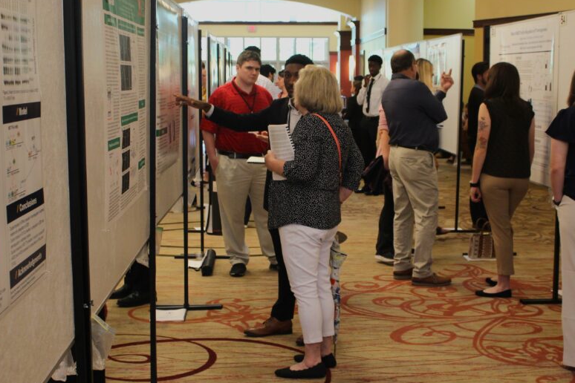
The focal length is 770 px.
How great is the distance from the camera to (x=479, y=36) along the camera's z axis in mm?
12529

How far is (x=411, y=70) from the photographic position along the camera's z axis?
5.63 meters

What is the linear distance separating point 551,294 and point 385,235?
1468 mm

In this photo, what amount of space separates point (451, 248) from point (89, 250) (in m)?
5.46

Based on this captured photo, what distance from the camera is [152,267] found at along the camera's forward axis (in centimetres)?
328

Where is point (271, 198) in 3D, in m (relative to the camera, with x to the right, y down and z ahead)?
(-0.08, 0.03, 3.78)

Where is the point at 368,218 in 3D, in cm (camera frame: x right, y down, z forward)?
(91, 30, 856)

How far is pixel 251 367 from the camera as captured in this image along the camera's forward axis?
4.03 meters

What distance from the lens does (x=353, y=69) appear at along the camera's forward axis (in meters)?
19.6

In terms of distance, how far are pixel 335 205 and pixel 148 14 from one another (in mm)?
1327

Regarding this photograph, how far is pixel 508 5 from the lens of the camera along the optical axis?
471 inches

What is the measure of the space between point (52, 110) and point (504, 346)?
3404 mm

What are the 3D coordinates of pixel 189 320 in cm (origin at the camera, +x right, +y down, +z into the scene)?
(-62, 81, 483)

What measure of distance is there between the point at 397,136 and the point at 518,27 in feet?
3.97

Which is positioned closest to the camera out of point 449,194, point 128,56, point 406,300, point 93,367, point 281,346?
point 128,56

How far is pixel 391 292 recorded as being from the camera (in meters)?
5.52

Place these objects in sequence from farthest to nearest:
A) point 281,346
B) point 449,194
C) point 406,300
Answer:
point 449,194
point 406,300
point 281,346

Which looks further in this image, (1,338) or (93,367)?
(93,367)

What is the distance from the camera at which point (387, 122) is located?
5.73 meters

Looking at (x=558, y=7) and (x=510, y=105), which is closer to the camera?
(x=510, y=105)

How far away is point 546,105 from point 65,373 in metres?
3.65

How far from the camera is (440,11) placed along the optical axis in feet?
52.0
